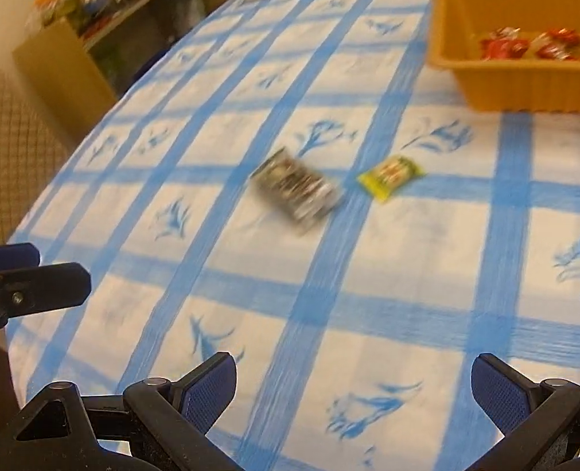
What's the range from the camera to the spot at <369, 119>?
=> About 0.393 m
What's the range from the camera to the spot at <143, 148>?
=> About 0.533 m
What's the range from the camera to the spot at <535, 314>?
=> About 0.224 m
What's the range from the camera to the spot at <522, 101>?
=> About 0.314 m
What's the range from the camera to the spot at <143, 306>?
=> About 0.353 m
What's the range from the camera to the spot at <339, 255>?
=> About 0.307 m
